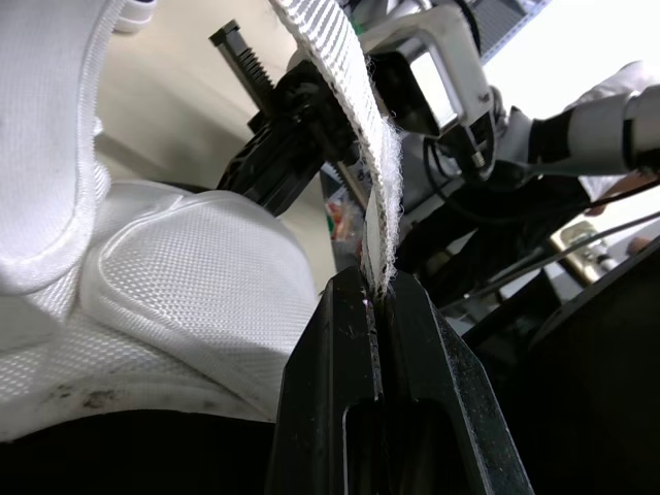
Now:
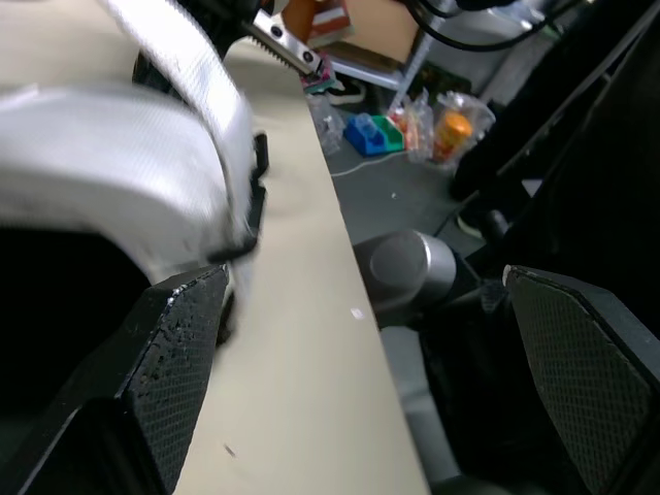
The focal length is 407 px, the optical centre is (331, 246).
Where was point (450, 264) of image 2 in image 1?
hidden
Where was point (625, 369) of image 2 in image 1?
on the gripper
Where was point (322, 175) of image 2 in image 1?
hidden
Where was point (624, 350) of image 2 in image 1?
on the gripper
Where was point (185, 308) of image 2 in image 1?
on the gripper
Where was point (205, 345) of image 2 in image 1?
on the gripper
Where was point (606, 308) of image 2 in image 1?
on the gripper
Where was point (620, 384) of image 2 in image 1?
on the gripper
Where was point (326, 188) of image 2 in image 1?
hidden
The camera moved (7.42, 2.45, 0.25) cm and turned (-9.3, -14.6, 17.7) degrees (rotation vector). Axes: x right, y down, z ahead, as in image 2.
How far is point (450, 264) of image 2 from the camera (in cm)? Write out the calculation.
Match in image 1: hidden, so can't triangulate
Depth by eye ≈ 40.2 cm
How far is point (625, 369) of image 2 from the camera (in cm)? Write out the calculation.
Match in image 1: it moves with the camera, so can't triangulate
Depth by eye ≈ 6.0 cm
